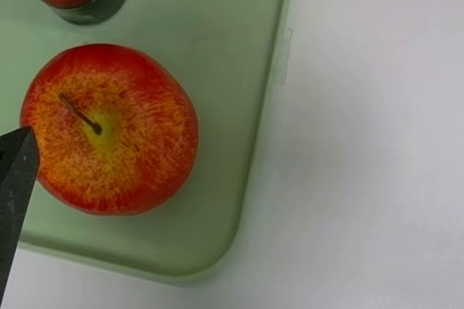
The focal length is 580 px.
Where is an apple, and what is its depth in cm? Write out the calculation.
Location: (108, 113)
Edge pixels: (85, 46), (138, 213)
Size in the image = √((138 − 85)² + (213 − 46)²) = 175 px
Physical size ≈ 7.5 cm
Depth = focal length × physical size ÷ size in the image = 580 × 7.5 ÷ 175 = 24.9 cm
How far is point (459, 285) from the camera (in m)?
0.270
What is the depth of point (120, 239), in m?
0.303
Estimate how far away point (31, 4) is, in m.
0.331
